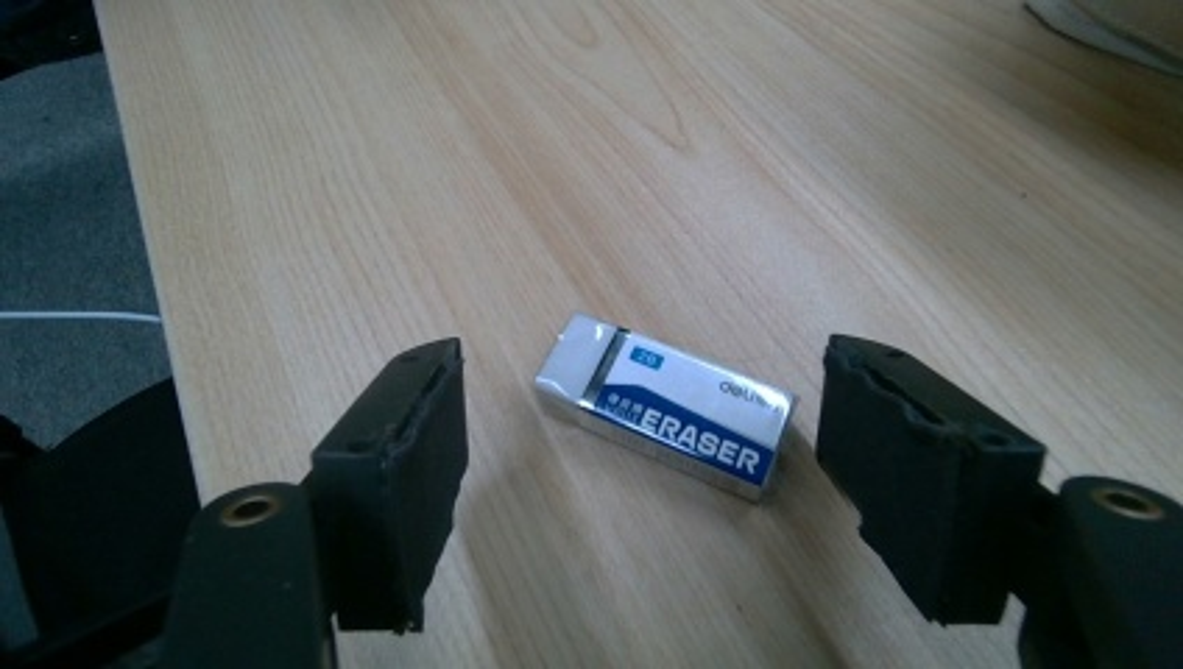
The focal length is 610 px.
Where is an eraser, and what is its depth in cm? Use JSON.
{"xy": [654, 397], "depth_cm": 10.3}
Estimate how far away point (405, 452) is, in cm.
6.7
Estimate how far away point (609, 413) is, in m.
0.103
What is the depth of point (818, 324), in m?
0.120
